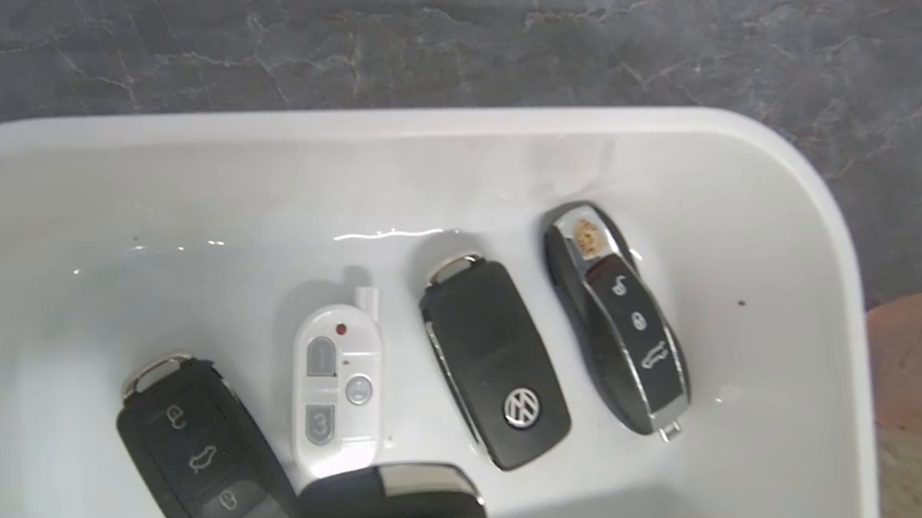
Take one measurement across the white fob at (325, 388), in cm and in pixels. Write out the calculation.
Real size ≈ 2.7 cm
Edges: (293, 388), (382, 390)
Size in the image = √((382 − 293)² + (390 − 388)²) = 89 px
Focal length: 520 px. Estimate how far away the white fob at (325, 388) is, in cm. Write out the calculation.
Distance = focal length × real size ÷ size in the image = 520 × 2.7 ÷ 89 = 15.8 cm
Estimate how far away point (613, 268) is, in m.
0.18
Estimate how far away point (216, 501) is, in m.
0.15
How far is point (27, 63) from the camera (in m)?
0.16
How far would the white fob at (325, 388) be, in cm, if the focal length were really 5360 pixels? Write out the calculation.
Distance = focal length × real size ÷ size in the image = 5360 × 2.7 ÷ 89 = 162.6 cm
